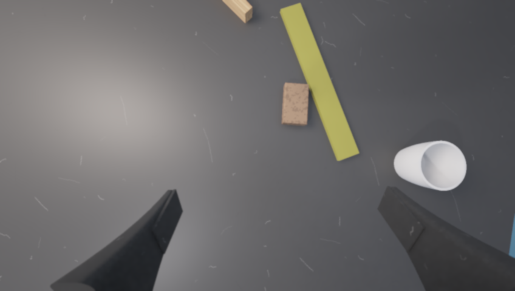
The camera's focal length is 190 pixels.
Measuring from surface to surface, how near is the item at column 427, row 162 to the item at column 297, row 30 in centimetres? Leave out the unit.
5
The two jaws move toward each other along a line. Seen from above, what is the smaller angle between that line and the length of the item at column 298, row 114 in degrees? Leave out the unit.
86
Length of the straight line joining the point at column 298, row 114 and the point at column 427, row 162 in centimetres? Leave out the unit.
18
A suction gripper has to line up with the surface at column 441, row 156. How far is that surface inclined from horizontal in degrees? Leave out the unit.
83
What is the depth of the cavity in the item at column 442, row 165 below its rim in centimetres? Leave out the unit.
4
